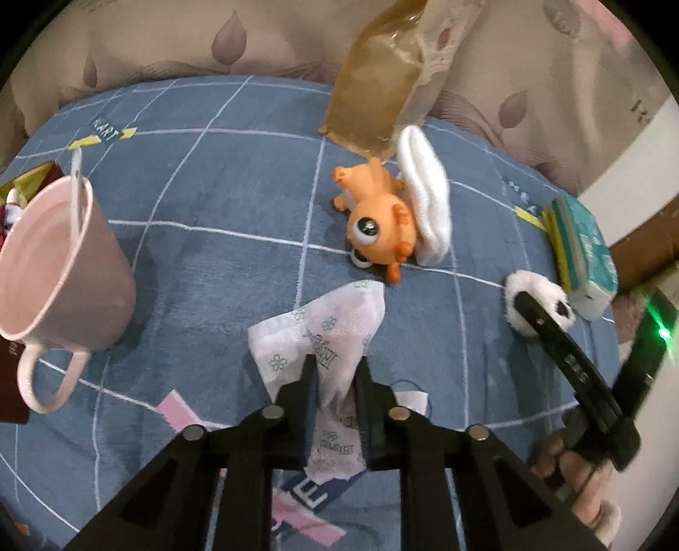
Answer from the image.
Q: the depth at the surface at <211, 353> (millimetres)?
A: Roughly 137 millimetres.
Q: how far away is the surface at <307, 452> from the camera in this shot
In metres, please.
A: Roughly 0.065 metres.
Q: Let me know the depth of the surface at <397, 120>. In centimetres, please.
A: Roughly 18.4 centimetres.
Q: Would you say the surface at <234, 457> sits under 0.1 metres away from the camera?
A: Yes.
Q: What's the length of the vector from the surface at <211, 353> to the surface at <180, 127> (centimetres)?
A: Roughly 24.2 centimetres.
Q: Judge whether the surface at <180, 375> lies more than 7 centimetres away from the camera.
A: Yes.
